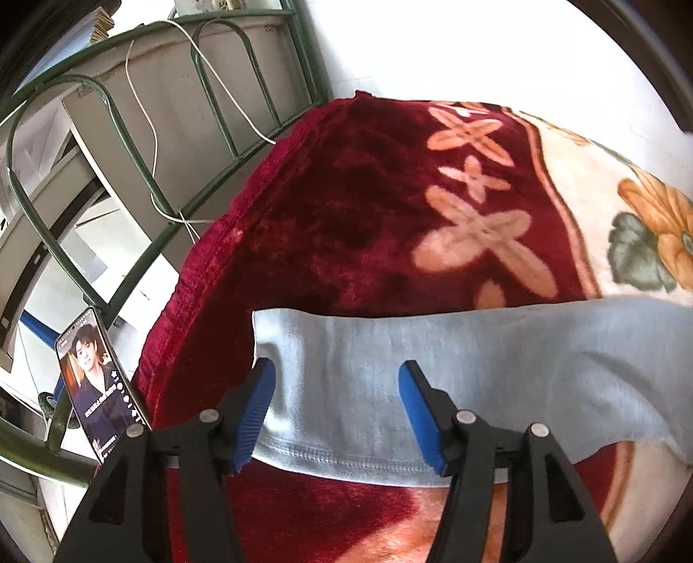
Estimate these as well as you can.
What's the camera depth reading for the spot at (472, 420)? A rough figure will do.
7 centimeters.
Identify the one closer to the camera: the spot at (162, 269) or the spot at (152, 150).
The spot at (152, 150).
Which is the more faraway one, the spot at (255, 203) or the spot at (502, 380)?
The spot at (255, 203).
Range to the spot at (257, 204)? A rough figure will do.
25 centimeters.
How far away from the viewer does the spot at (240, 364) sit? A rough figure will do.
16 centimeters.
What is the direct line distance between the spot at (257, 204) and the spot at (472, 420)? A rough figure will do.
25 centimeters.
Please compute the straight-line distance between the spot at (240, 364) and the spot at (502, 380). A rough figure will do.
17 centimeters.
